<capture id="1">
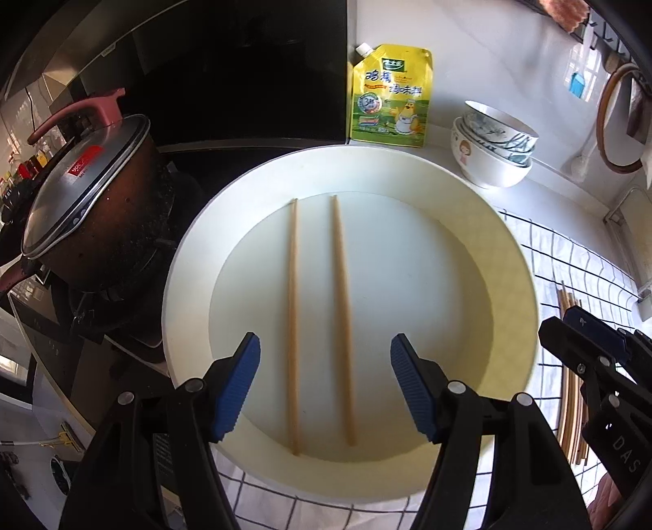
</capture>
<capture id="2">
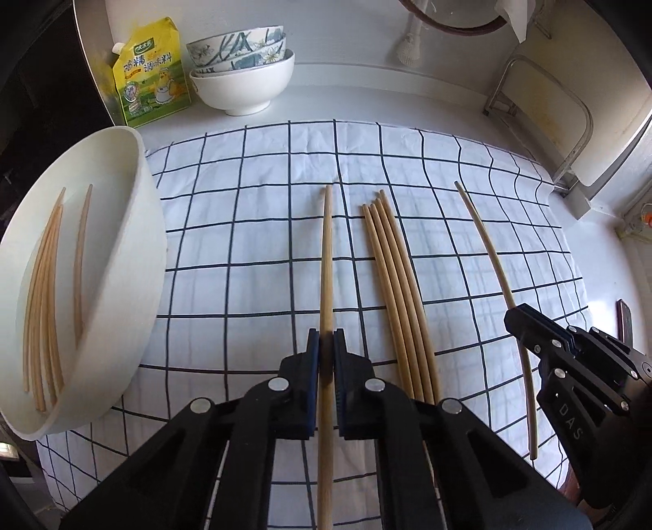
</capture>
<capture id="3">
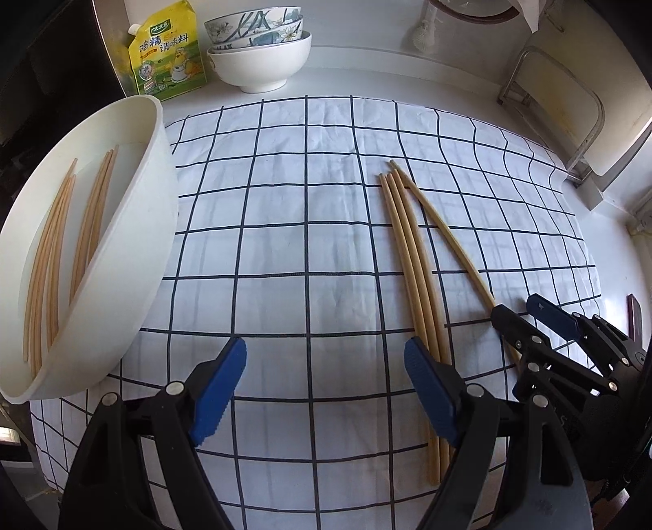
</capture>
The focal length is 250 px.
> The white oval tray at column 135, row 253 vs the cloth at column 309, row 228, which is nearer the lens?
the white oval tray
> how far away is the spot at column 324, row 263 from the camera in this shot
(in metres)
around 0.164 meters
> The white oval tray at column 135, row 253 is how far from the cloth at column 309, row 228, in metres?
around 0.115 meters
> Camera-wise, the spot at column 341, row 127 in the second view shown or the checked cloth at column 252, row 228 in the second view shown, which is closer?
the checked cloth at column 252, row 228 in the second view shown
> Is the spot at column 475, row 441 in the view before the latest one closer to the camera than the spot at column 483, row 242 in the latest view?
yes
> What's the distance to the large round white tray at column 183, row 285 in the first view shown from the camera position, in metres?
around 0.169 meters
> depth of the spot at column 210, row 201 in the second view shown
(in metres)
around 0.201 meters
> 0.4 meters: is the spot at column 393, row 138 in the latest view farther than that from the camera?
no
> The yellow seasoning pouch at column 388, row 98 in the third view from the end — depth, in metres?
around 0.309 meters
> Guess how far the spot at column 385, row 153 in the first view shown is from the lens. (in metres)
around 0.224 meters
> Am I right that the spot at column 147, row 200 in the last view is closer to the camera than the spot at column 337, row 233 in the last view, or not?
yes
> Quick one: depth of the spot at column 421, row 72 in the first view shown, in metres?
around 0.266 meters
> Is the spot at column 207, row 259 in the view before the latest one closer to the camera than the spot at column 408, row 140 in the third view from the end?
yes
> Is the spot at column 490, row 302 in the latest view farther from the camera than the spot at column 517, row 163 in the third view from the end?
no
